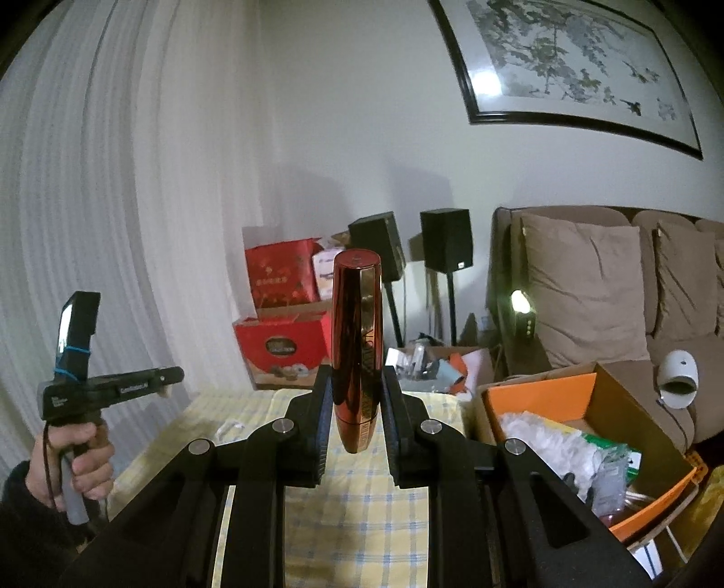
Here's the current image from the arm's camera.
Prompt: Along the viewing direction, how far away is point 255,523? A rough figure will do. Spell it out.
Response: Four centimetres

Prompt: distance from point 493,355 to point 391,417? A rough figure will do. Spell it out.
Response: Eighty-five centimetres

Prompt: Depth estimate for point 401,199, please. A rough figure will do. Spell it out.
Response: One hundred twelve centimetres

